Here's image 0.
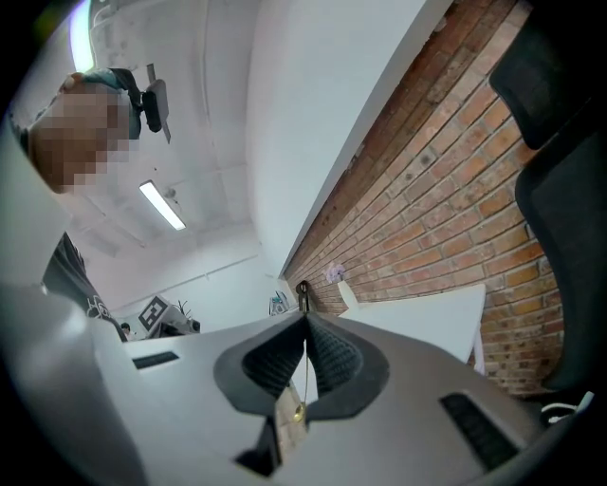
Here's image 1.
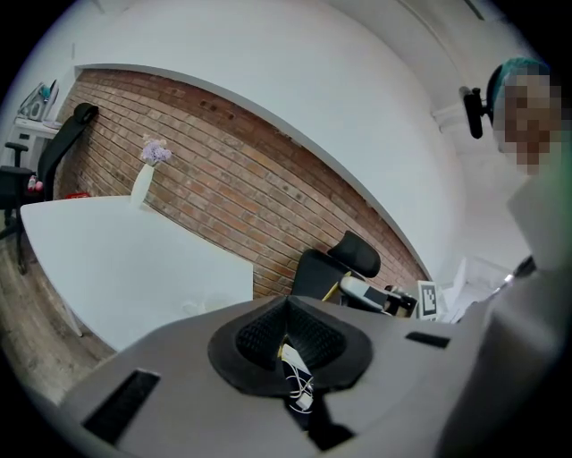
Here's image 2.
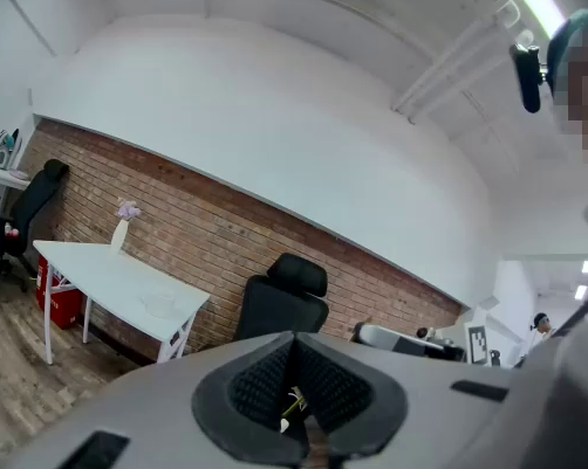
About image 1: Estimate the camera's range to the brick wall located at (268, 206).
Around 0.70 m.
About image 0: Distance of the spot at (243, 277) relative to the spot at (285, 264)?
Around 1.51 m.
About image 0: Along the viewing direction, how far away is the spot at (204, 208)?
Around 2.57 m.
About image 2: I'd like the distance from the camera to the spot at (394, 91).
Around 1.41 m.
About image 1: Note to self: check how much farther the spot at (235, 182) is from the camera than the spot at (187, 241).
Around 0.10 m.
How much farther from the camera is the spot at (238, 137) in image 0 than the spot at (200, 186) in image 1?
1.09 m.
